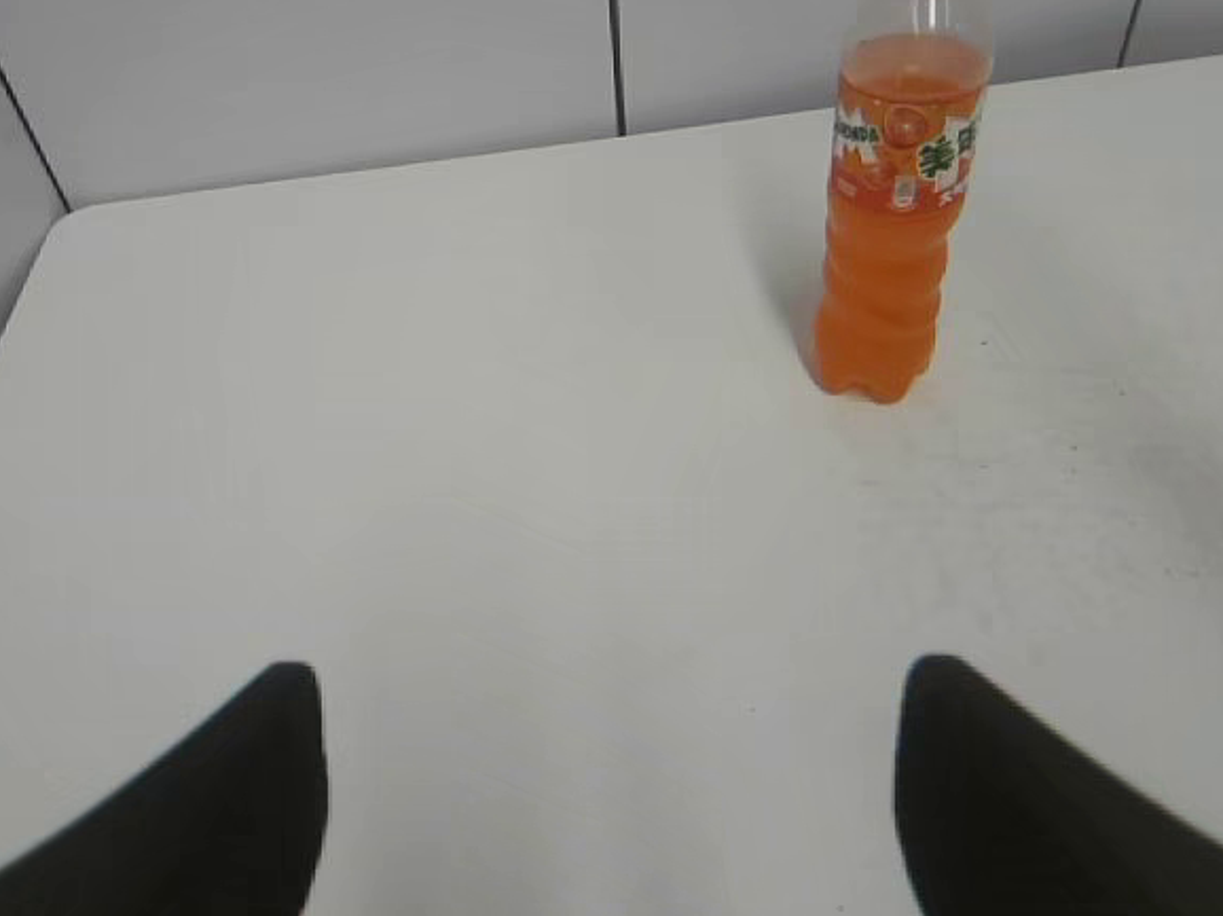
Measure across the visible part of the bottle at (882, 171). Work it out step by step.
Real size ≈ 5.8 cm
Endpoints: (830, 162), (968, 187)
Size in pixels = √((968 − 830)² + (187 − 162)²) = 140 px
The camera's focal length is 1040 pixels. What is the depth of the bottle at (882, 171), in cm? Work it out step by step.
Distance = focal length × real size / size in pixels = 1040 × 5.8 / 140 = 43.1 cm
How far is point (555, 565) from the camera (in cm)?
45.4
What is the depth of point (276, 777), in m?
0.099
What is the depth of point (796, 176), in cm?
66.5
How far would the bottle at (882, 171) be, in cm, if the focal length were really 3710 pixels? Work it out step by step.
Distance = focal length × real size / size in pixels = 3710 × 5.8 / 140 = 153.7 cm
